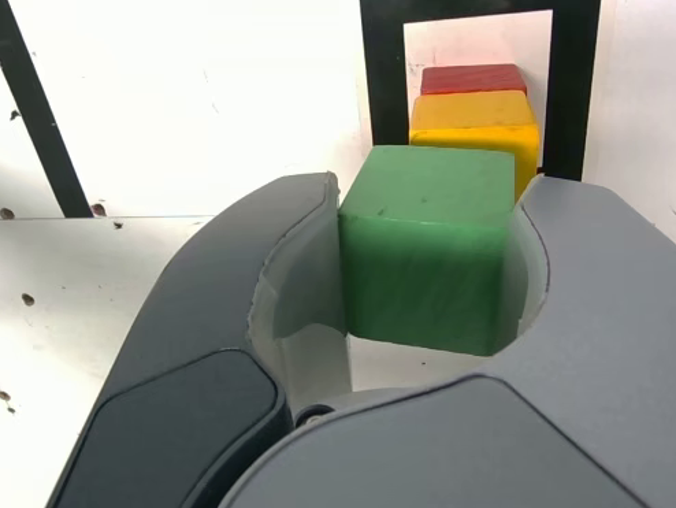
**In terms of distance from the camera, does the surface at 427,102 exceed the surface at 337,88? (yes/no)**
No

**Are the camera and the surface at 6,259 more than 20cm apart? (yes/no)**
Yes

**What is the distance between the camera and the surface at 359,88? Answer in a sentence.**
It's about 24.4cm away.

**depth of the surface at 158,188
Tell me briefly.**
About 29.3cm from the camera.

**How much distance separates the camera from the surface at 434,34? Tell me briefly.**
Looks like 22.6cm.

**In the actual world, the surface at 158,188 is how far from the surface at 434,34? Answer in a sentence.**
I'd say 16.7cm.

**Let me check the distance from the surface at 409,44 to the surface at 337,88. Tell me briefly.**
Around 3.9cm.

